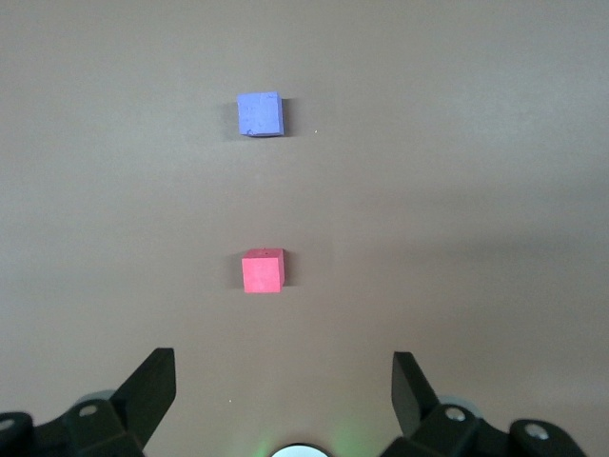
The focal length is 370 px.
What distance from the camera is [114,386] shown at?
71.7 cm

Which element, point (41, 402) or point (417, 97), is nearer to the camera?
point (417, 97)

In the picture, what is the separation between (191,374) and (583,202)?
759 millimetres

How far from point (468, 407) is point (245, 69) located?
72.0cm

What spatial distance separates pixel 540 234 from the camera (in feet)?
2.03

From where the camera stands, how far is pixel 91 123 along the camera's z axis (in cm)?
61.8

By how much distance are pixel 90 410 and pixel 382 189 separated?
56.0 centimetres

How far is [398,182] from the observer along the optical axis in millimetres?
614

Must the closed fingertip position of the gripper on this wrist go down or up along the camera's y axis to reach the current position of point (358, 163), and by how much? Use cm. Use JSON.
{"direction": "up", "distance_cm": 17.7}

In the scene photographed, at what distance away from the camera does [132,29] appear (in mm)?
585

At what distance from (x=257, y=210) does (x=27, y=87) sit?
1.424 feet

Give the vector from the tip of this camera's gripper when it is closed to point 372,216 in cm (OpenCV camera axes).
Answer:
(12.1, -8.9, 46.3)

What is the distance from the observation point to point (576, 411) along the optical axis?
2.229 ft

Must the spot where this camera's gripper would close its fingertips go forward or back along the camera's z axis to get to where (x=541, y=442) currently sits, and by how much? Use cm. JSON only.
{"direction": "back", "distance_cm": 7.3}

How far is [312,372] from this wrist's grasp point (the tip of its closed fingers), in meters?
0.56

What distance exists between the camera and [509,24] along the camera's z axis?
558 millimetres

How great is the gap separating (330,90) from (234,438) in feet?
2.22

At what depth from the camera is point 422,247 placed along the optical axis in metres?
0.63

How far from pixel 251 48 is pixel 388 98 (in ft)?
0.76

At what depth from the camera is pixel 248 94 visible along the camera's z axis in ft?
1.79

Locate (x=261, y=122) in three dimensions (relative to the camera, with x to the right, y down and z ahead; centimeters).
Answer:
(-6.9, -16.4, 55.0)

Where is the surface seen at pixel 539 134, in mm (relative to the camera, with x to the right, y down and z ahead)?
(372, -157, 588)

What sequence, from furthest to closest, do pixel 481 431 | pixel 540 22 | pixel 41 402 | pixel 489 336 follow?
pixel 41 402, pixel 489 336, pixel 540 22, pixel 481 431

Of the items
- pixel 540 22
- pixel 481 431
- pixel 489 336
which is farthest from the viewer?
pixel 489 336

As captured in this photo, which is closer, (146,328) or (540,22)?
(540,22)

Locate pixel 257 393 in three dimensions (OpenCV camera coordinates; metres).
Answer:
(-0.096, 0.309, 0.705)
